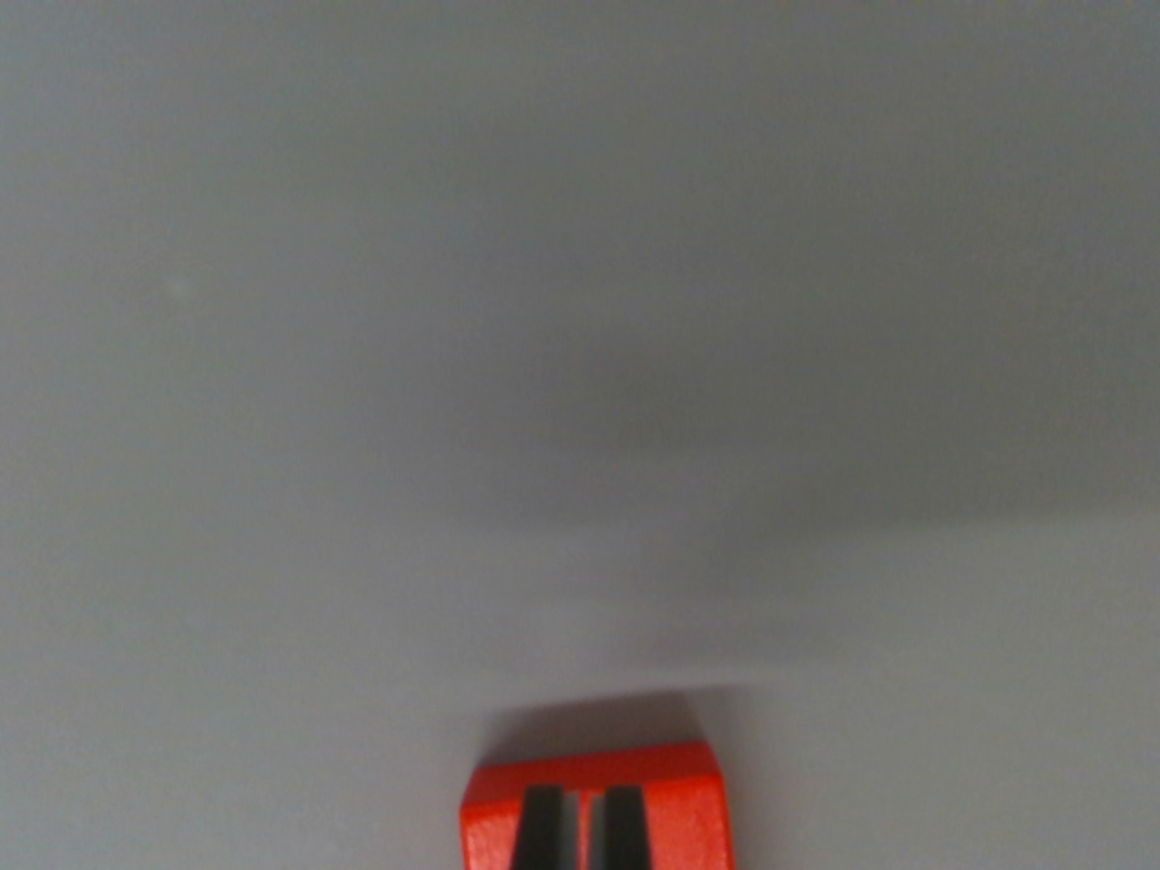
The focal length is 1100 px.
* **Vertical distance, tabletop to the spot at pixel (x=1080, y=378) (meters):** 0.000
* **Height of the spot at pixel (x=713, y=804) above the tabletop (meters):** 0.023
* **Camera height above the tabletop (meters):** 0.208
